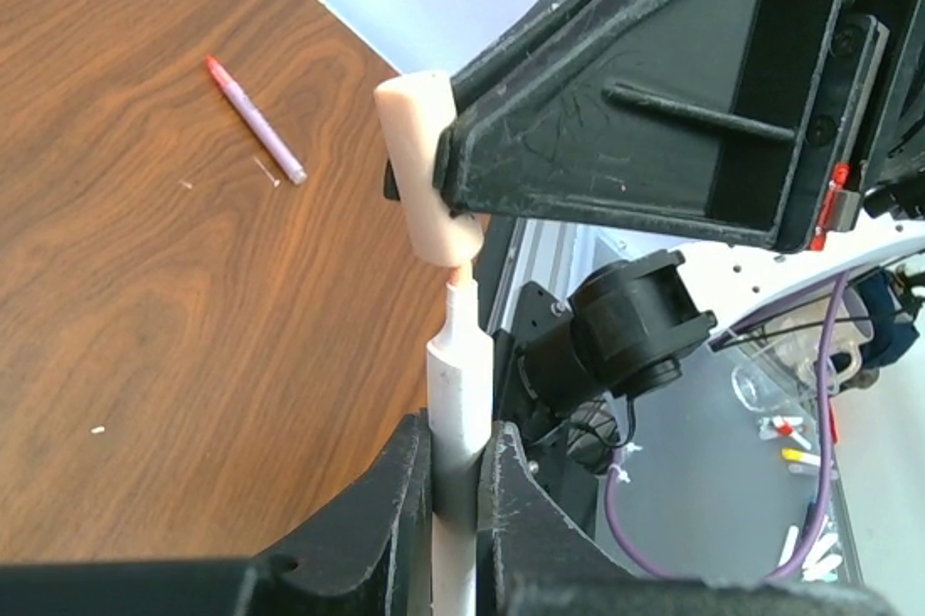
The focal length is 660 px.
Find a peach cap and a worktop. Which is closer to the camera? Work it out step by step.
Peach cap: pixel (416, 143), depth ≈ 10.1 cm
Worktop: pixel (133, 354), depth ≈ 32.7 cm
Compare the depths: 10.1 < 32.7
Closer to the camera: peach cap
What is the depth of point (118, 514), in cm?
28.9
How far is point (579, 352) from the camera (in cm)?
47.2
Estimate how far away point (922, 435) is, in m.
2.338
